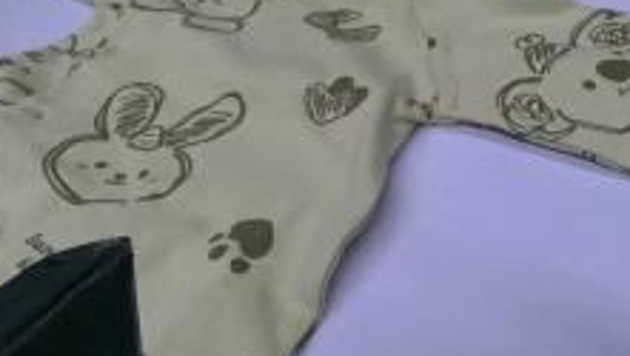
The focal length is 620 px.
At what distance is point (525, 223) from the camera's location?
0.725ft

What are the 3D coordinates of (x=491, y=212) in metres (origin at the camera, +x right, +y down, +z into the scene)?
(0.067, 0.013, 0.229)

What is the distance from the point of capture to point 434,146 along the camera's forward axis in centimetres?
26.1

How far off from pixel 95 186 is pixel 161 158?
3.0cm

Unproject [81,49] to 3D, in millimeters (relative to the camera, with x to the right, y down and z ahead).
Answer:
(-134, -74, 378)

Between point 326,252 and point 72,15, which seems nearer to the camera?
point 326,252

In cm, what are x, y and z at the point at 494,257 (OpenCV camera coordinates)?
(6.4, 2.8, 21.5)

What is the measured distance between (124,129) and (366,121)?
124 millimetres

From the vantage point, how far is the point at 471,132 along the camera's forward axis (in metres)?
0.261

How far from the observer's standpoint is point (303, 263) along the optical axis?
0.738 ft

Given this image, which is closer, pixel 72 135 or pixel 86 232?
pixel 86 232

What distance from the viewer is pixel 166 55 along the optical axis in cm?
34.4

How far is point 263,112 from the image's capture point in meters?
0.292

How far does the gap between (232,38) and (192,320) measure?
174mm

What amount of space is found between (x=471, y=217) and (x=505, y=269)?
0.088ft

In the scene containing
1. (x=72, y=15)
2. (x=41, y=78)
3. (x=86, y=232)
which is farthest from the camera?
(x=72, y=15)

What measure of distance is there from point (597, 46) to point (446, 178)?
0.101 metres

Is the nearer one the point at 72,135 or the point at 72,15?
the point at 72,135

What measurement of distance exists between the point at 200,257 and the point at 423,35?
6.09 inches

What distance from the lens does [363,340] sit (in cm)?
20.5

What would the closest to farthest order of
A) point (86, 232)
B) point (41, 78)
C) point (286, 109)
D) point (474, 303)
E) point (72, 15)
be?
point (474, 303) < point (86, 232) < point (286, 109) < point (41, 78) < point (72, 15)

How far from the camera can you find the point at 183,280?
0.761ft

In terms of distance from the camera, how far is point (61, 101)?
1.081 ft
